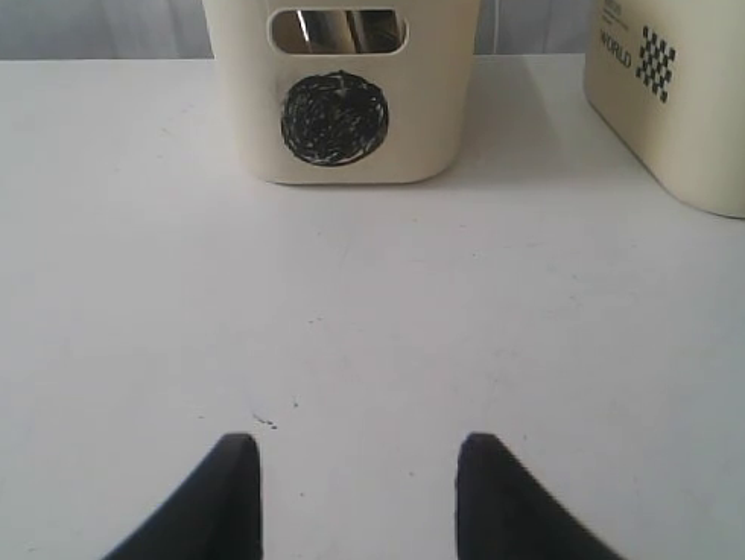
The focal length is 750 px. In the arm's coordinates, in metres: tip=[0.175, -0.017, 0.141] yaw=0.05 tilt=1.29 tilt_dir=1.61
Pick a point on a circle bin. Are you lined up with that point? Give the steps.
Circle bin: pixel (376, 116)
Going straight down, the gripper lands: below the picture
Offset right in the picture ~ 0.017 m
Offset up in the picture ~ 0.354 m
Picture right, in the arm's axes = (cos(yaw), sin(yaw)) = (cos(0.05), sin(0.05)) = (0.999, 0.050)
Picture up, in the arm's axes = (-sin(yaw), cos(yaw)) = (-0.050, 0.999)
Move = offset right * picture right + offset up * picture up = 0.017 * (0.999, 0.050) + 0.354 * (-0.050, 0.999) = (-0.001, 0.354) m
Target = tip + move = (0.175, -0.017) + (-0.001, 0.354) = (0.174, 0.337) m
Length of the move = sqrt((-0.001)**2 + 0.354**2) = 0.354 m
Lined up (within 0.02 m)? 0.354 >= 0.02, so no
